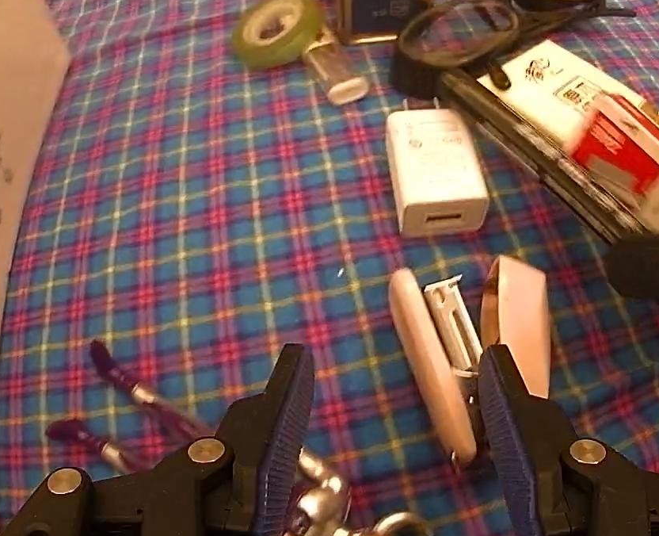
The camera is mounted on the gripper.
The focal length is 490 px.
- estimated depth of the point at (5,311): 172 mm
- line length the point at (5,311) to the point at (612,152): 230 mm
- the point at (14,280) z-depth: 178 mm
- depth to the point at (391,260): 166 mm
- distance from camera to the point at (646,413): 128 mm
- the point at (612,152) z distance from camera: 124 mm
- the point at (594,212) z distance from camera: 129 mm
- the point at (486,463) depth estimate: 130 mm
